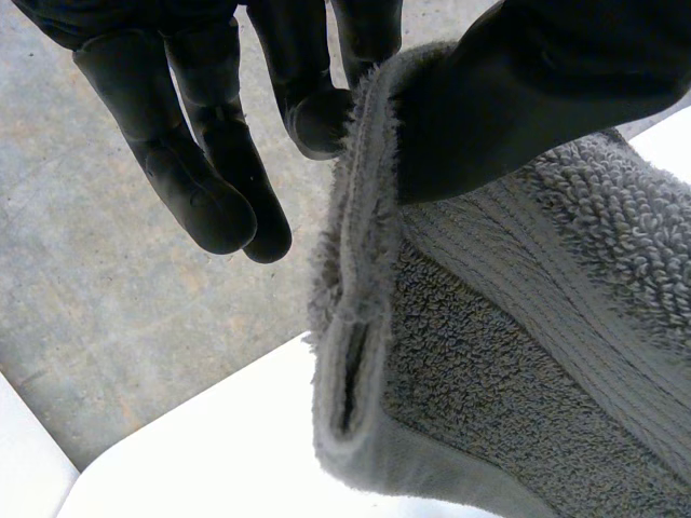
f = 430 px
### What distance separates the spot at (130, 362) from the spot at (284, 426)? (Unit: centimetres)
Around 29.0 centimetres

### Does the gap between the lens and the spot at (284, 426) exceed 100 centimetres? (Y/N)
N

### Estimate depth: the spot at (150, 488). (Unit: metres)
Around 0.441 metres

